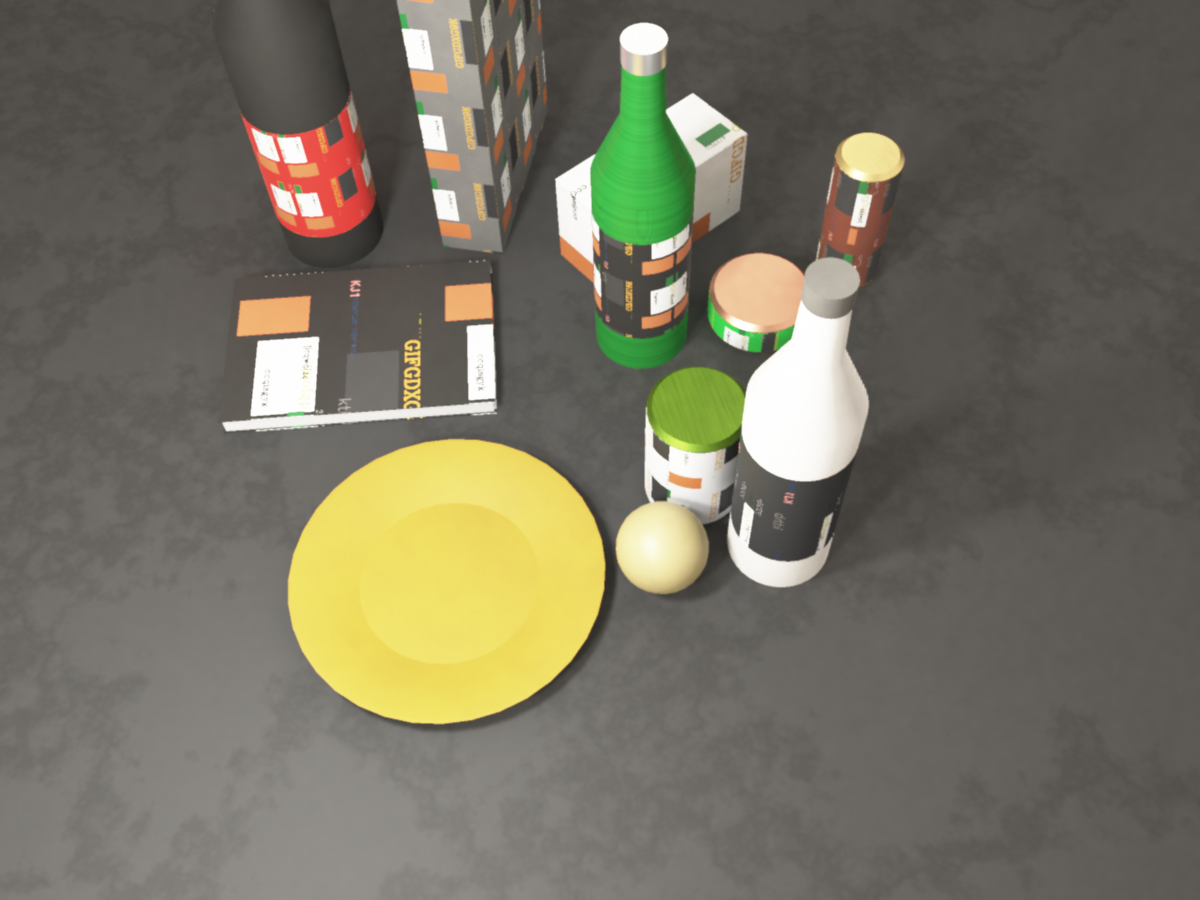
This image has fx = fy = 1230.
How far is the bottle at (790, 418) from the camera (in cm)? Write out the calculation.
Actual span ≈ 7.3 cm
Opposite edges: (745, 406), (860, 437)
Apparent span = √((860 - 745)² + (437 - 406)²) = 119 px
Depth = focal length × actual span / apparent span = 1230 × 7.3 / 119 = 75.5 cm
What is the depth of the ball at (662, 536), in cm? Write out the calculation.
Actual span ≈ 6.5 cm
Opposite edges: (662, 501), (662, 593)
Apparent span = 593 - 501 = 92 px
Depth = focal length × actual span / apparent span = 1230 × 6.5 / 92 = 86.9 cm
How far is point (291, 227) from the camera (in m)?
1.051
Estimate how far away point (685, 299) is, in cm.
97.7
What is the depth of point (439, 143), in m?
0.989
